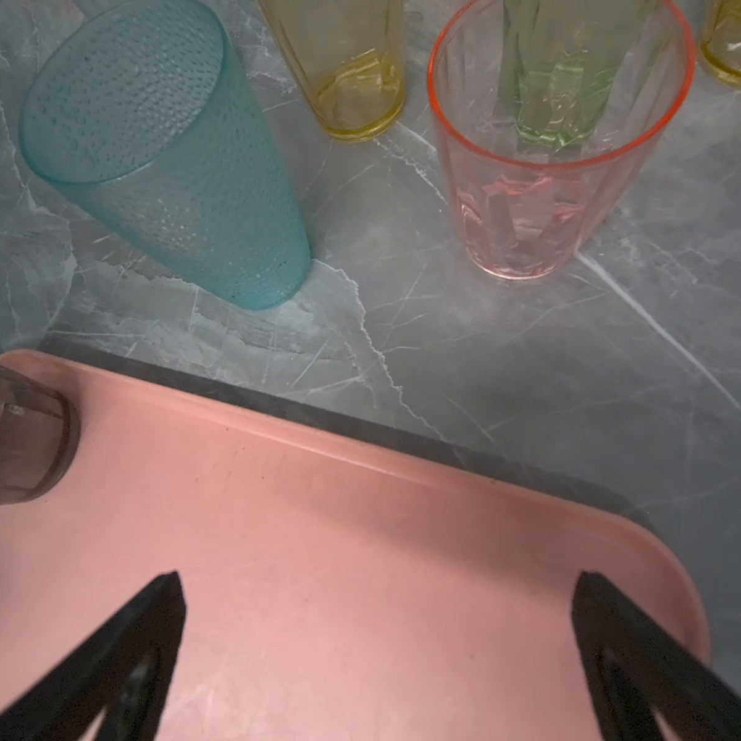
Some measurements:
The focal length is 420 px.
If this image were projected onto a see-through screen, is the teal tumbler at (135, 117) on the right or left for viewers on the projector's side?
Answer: left
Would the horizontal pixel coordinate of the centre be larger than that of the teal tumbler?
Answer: yes
